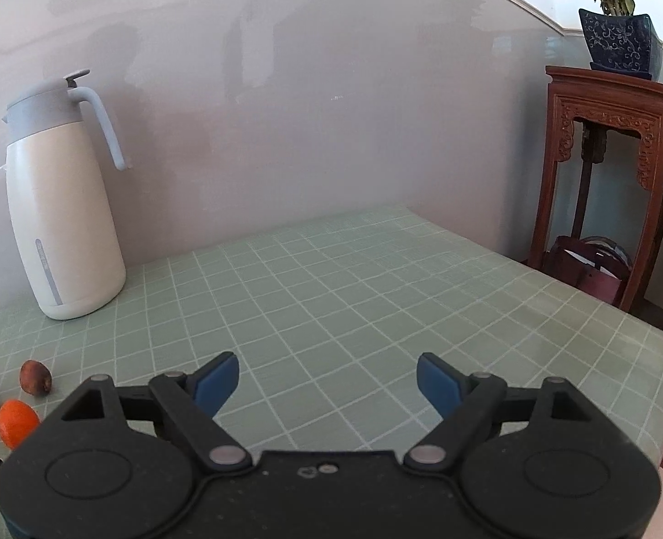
**Question:** How far into the scene is point [341, 331], counting from the camera? No need to be exact.
**Answer:** 28 cm

**Question:** quick q: point [95, 80] under 70 cm from the cam? Write 1 for yes and 0 for no.
**Answer:** 1

**Question:** How far does point [366, 295] sit from point [309, 300]? No need to be exact.
**Answer:** 6 cm

**Question:** What margin of depth does point [234, 102] have over point [366, 295]? No need to be exact.
**Answer:** 9 cm

**Question:** How far are point [524, 319] and point [341, 331] from each other? No need to be exact.
**Answer:** 17 cm

**Question:** How far back from the lens is point [257, 400]? No need to be exact.
**Answer:** 21 cm

